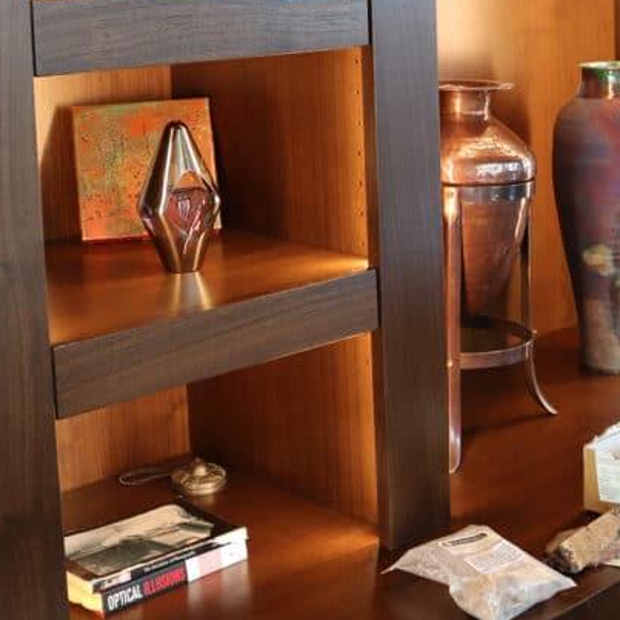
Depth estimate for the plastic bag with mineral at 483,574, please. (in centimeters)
233.0 cm
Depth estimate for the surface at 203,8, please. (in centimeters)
220.2 cm
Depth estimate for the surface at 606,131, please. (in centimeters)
294.3 cm
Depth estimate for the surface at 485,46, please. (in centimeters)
313.8 cm
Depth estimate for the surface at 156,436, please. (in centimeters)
272.5 cm
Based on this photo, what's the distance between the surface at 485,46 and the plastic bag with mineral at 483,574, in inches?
40.0 in
